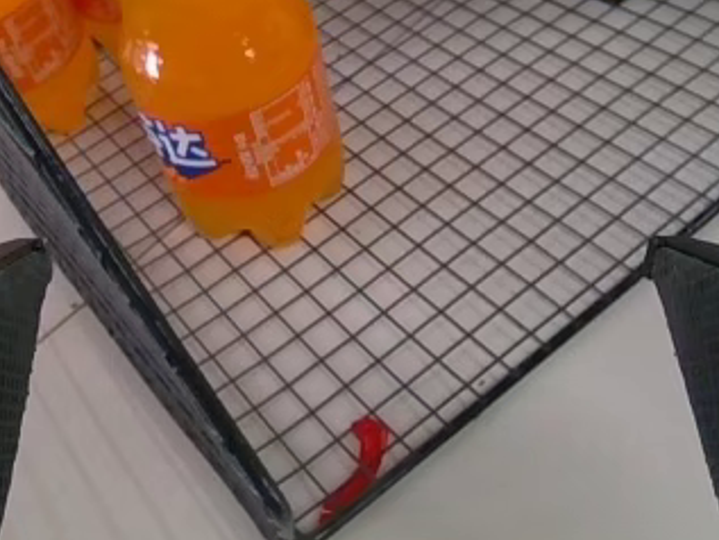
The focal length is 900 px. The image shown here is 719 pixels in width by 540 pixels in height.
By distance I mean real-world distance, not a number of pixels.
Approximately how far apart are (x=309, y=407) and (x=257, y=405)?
16 millimetres

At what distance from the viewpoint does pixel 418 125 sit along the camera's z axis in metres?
0.339

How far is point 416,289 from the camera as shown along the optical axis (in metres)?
0.292

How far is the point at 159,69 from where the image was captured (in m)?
0.265

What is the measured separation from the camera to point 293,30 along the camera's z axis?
267mm

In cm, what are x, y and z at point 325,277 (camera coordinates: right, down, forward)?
(-1.2, 0.2, 30.1)

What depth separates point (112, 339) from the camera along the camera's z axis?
298 mm

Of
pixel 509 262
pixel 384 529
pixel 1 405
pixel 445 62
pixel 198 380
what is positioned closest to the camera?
pixel 1 405

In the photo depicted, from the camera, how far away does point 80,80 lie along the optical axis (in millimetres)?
364

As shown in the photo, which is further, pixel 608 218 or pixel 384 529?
pixel 608 218

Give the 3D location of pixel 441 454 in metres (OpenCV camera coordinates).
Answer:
(0.022, 0.051, 0.257)

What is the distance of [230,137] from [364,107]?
0.085 m

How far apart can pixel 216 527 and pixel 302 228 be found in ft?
0.350

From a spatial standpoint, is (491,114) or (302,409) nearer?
(302,409)

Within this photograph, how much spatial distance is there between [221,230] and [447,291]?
82 mm

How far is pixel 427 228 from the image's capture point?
30.9 centimetres

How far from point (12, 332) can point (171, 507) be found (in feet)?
0.592

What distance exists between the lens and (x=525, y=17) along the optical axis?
36.8 centimetres

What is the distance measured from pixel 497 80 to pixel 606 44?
0.045m

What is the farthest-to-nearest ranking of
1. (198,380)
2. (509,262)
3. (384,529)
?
(509,262) > (384,529) > (198,380)

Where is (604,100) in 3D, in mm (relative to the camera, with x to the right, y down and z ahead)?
(89, -62, 331)

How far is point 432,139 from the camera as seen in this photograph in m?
0.333

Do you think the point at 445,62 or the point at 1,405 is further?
the point at 445,62
